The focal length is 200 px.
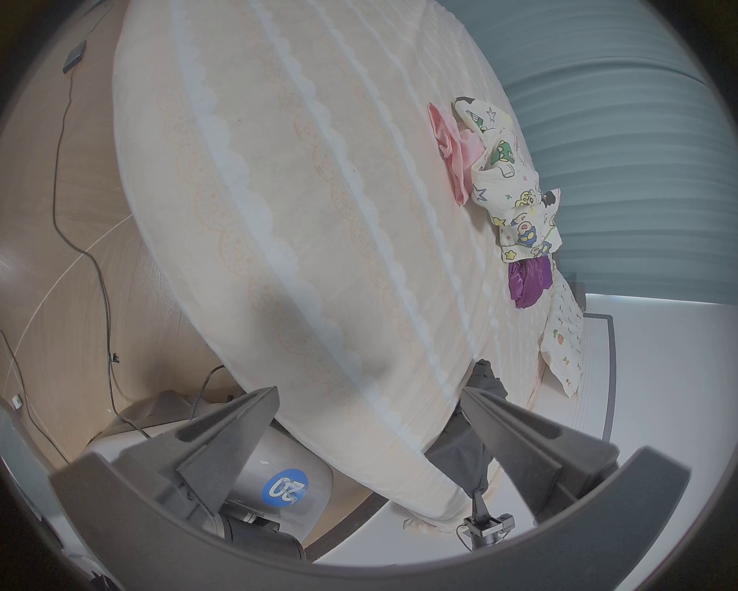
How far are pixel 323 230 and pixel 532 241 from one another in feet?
1.130

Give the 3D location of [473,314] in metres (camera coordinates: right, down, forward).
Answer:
(0.148, 0.026, 0.258)

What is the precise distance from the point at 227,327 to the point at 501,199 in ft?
0.965

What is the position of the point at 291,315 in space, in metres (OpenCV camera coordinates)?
(-0.046, 0.012, 0.116)

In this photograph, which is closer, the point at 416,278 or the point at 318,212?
the point at 318,212

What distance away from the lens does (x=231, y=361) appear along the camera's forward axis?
4.15 inches

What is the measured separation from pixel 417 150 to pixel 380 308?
17.1 centimetres

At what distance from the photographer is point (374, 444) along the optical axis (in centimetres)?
16.4

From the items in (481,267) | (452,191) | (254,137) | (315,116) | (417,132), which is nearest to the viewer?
(254,137)

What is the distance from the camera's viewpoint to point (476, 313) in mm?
265

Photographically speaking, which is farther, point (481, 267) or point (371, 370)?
point (481, 267)

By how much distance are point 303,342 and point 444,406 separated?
0.693 feet

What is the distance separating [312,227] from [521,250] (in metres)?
0.363

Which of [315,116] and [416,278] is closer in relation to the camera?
[315,116]

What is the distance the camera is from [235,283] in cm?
9.7

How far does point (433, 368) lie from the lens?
0.207 m

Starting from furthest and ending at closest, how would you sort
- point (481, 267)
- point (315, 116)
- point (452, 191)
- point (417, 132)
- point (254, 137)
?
point (481, 267), point (452, 191), point (417, 132), point (315, 116), point (254, 137)

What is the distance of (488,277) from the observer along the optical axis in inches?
11.21

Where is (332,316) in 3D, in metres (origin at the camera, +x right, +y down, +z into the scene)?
(-0.024, 0.014, 0.132)

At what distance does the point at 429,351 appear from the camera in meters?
0.201

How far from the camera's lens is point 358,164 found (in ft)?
0.454

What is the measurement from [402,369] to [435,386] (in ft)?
0.226

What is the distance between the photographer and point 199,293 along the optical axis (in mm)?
90
